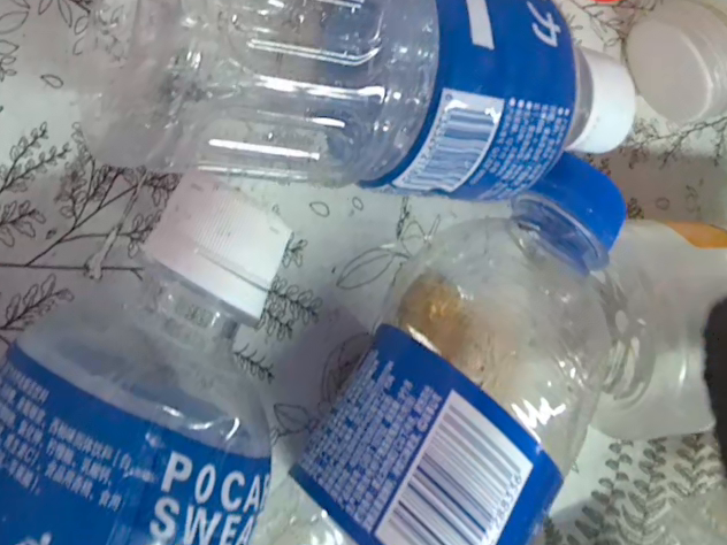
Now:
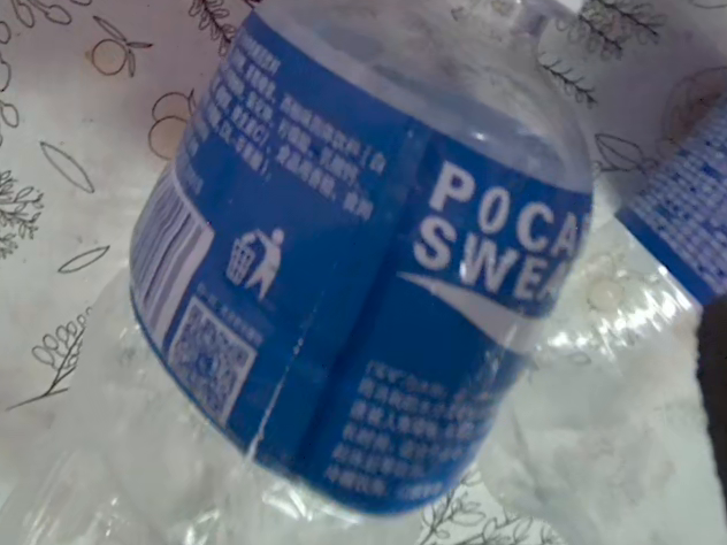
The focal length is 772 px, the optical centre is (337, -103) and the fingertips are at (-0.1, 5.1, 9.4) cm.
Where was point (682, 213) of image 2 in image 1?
[332, 460]
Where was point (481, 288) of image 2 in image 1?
out of view
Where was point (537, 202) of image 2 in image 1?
[234, 471]
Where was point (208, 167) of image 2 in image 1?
out of view
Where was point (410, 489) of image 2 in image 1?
out of view
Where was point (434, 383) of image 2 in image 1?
out of view
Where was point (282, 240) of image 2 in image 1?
[49, 543]
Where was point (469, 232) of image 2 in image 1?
[188, 505]
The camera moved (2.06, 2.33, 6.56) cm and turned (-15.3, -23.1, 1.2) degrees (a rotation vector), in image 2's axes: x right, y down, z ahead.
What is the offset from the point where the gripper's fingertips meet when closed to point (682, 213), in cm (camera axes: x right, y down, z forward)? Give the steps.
Same point in image 1: (332, 460)
Lens distortion: small
Without the rotation = (332, 460) rotated by (15.3, 23.1, -1.2) degrees = (648, 216)
Shift in x = 648 − 682 = -34 px
Pixels from centre = 648 − 337 = 311 px
Depth = (focal length × move right − pixels from centre × move ahead) ÷ shift = (772 × 2.06 − 311 × 6.56) ÷ (-34) = (1590.32 − 2040.16) ÷ (-34) = -449.84 ÷ (-34) = 13.2 cm
Right of the camera ≈ 5.9 cm
Down from the camera ≈ 5.0 cm
From the fingertips = (right, down, depth) − fingertips = (5.9, 5.0, 13.2) − (-0.1, 5.1, 9.4) = (6.0, -0.1, 3.8) cm
Between the fingers? no
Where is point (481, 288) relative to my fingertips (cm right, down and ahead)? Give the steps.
Same point in image 1: out of view, so can't triangulate
Depth ≈ 10.4 cm
Right of the camera ≈ 2.0 cm
Down from the camera ≈ 4.9 cm
From the fingertips = (right, down, depth) − fingertips = (2.0, 4.9, 10.4) − (-0.1, 5.1, 9.4) = (2.1, -0.2, 1.0) cm
Between the fingers? maybe
